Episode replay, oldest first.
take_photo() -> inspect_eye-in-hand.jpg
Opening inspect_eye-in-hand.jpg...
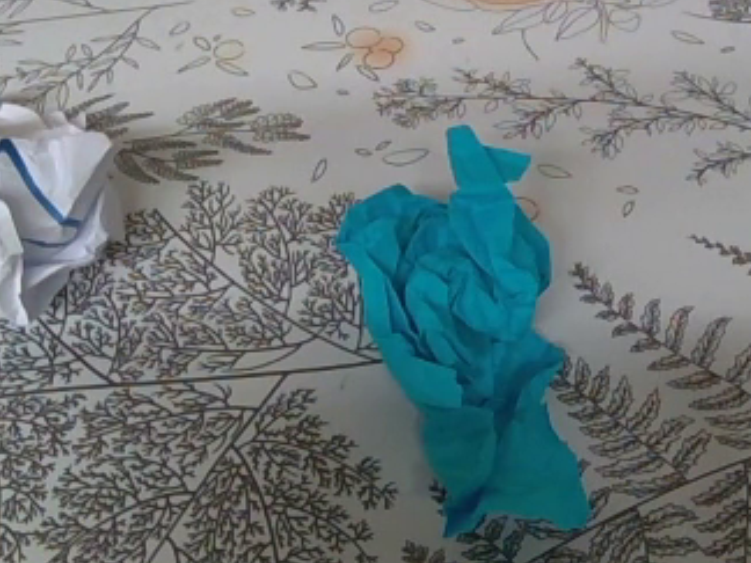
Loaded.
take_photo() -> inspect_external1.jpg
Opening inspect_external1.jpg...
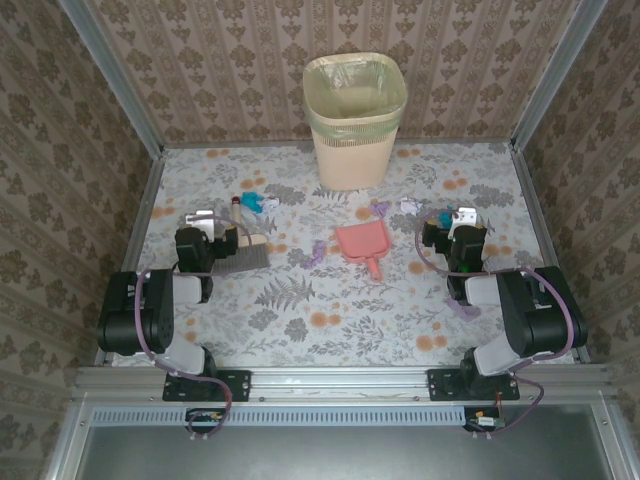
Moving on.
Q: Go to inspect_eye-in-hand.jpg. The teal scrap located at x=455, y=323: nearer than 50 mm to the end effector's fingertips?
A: no
